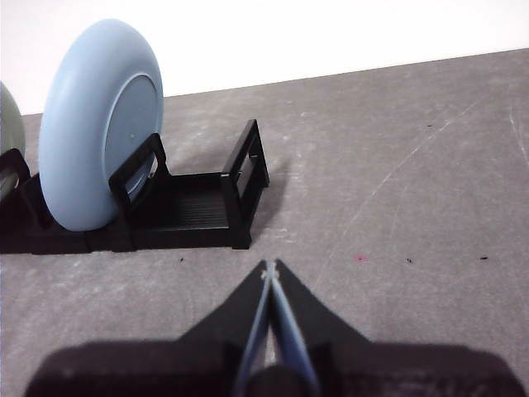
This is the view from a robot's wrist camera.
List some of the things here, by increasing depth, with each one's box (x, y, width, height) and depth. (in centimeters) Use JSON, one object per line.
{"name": "light blue plate", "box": [39, 20, 124, 211], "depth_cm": 29.2}
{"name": "black dish rack", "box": [0, 120, 269, 134], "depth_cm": 39.5}

